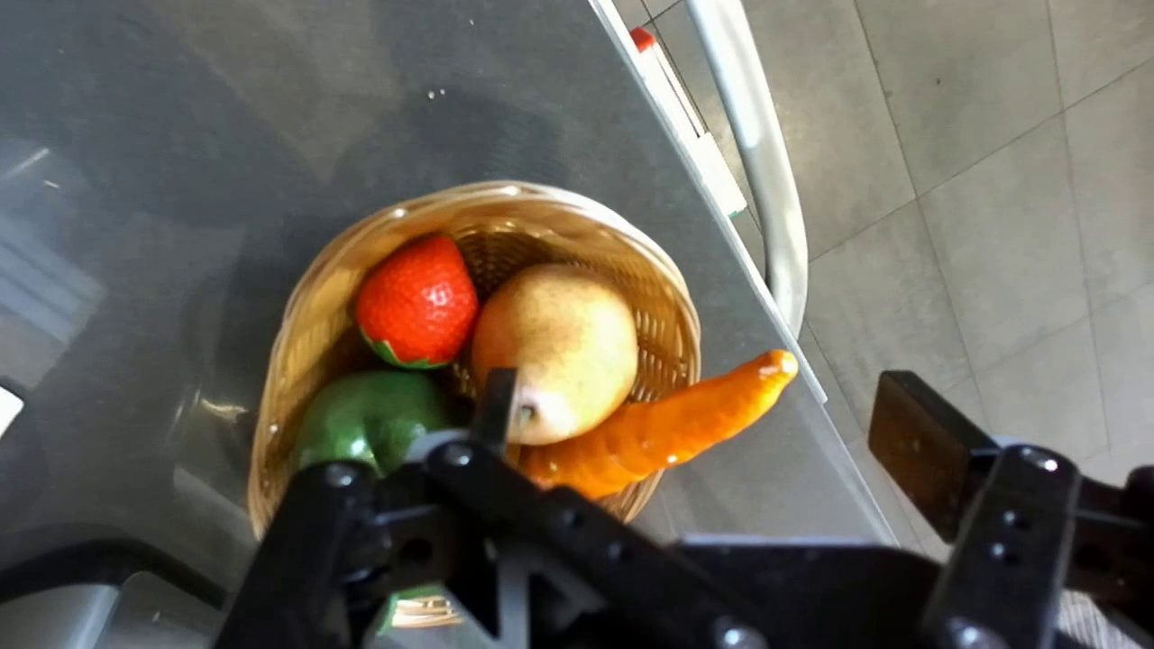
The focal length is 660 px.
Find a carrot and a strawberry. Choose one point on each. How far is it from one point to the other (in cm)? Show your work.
Carrot: pixel (667, 428), depth: about 22.2 cm
Strawberry: pixel (420, 302), depth: about 22.0 cm
Offset in the image plane: about 9.3 cm
Depth offset = 22.2 - 22.0 = 0.2 cm
Straight-line distance = sqrt(offset in the image plane^2 + depth offset^2) = sqrt(9.3^2 + 0.2^2) = 9.3 cm
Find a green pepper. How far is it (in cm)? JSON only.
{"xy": [370, 418], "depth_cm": 21.8}
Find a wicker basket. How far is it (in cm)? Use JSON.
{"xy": [663, 339], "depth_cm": 25.3}
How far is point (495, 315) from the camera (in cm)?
22.9
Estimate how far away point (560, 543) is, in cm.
8.6
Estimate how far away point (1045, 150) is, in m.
1.36
